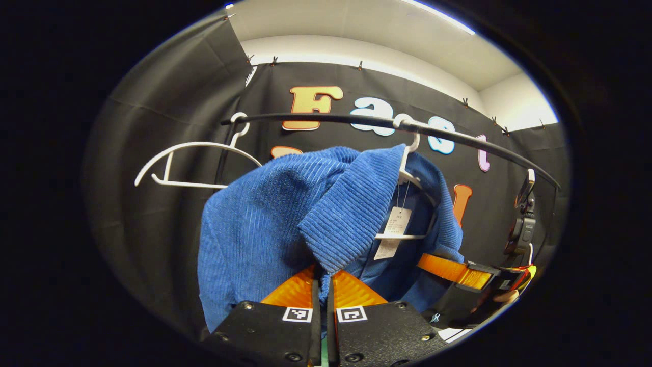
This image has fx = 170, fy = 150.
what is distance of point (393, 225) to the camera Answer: about 21.2 centimeters
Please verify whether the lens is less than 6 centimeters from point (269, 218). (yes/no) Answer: no
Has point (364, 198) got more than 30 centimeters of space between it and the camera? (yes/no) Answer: no
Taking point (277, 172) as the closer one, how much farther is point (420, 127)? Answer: about 4.8 centimeters
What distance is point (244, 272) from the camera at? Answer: about 12.6 centimeters
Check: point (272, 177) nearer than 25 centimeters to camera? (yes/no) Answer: yes
